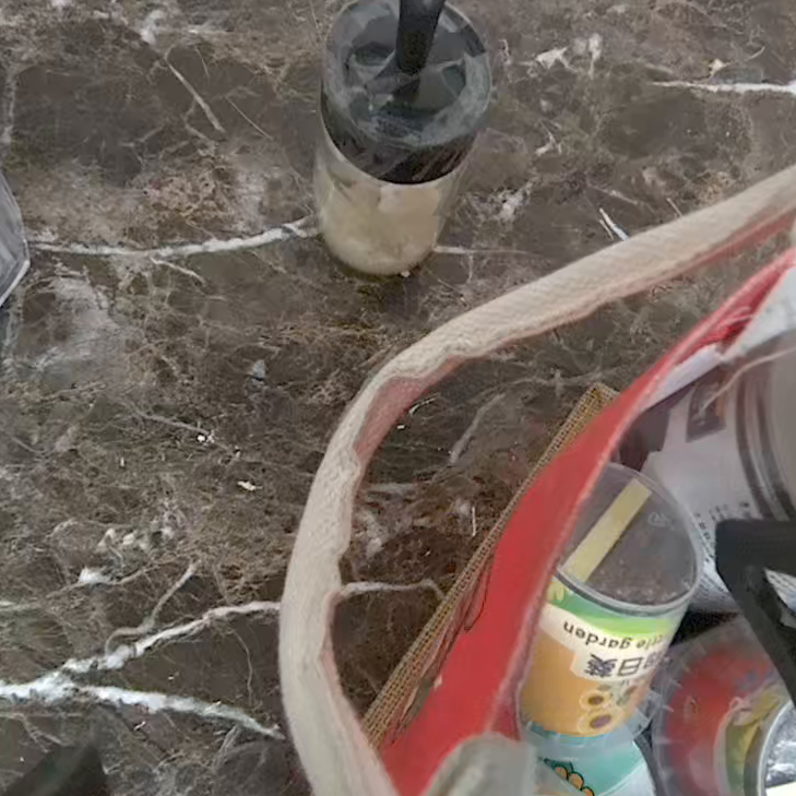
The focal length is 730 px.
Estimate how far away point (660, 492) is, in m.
0.227
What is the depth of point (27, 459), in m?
0.306
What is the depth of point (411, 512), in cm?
33.4
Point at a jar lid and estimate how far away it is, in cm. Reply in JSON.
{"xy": [403, 56], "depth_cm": 25.2}
